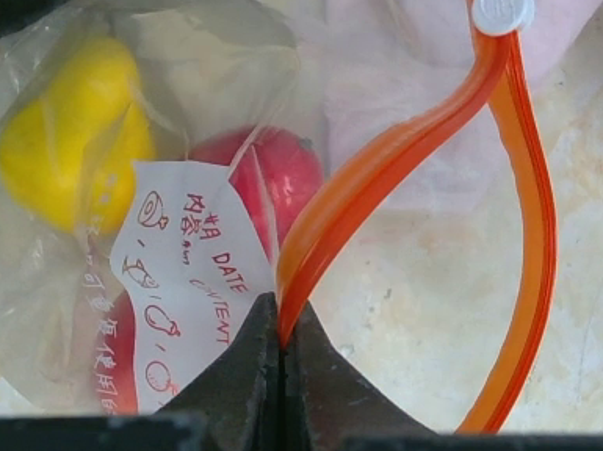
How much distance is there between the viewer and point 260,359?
104mm

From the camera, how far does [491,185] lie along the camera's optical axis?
0.392 m

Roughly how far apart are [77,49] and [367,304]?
21.5 centimetres

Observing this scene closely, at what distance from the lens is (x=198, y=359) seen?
16.8cm

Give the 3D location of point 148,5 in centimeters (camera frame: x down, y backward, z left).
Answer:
(-12.0, -33.1, 8.3)

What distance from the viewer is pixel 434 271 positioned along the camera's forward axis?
0.384 metres

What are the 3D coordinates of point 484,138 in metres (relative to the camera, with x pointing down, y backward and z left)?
(-0.052, -0.368, -0.109)

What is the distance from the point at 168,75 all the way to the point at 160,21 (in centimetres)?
3.5

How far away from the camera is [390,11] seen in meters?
0.343

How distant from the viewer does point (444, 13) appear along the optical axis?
1.099ft

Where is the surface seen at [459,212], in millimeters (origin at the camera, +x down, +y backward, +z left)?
(-8, -382, -98)

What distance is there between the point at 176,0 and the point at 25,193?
0.138 m

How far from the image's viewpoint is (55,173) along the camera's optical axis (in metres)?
0.267

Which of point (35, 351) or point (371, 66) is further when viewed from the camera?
point (371, 66)

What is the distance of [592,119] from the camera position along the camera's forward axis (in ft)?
1.355

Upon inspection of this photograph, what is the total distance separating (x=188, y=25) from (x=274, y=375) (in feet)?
0.901

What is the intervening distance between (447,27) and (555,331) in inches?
8.33

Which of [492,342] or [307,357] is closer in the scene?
[307,357]

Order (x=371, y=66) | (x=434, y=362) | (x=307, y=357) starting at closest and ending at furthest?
(x=307, y=357), (x=371, y=66), (x=434, y=362)

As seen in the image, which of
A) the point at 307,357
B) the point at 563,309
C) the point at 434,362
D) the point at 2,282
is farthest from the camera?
the point at 563,309

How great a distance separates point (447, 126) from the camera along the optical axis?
0.473ft

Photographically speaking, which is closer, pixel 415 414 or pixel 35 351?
pixel 35 351

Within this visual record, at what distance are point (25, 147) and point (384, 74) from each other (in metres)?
0.203
